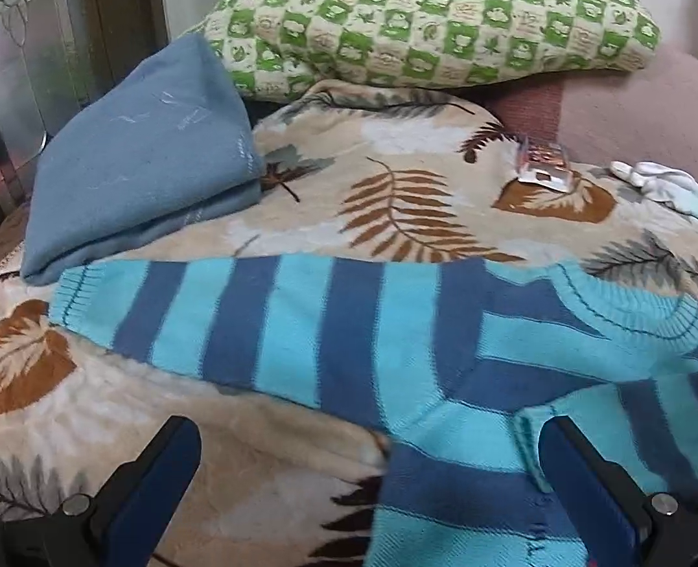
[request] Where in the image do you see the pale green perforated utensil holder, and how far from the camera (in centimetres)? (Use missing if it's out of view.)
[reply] missing
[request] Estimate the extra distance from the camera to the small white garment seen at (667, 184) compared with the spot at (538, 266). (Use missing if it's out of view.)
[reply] Something like 9.3 centimeters.
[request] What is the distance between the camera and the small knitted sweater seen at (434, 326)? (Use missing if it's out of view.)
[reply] The depth is 24.1 centimeters.
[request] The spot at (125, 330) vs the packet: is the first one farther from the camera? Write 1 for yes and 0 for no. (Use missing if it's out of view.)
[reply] 0
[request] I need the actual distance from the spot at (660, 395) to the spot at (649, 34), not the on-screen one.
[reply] It's about 42.9 centimeters.
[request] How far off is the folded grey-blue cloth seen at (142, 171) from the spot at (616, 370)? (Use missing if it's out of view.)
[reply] They're about 41.1 centimeters apart.
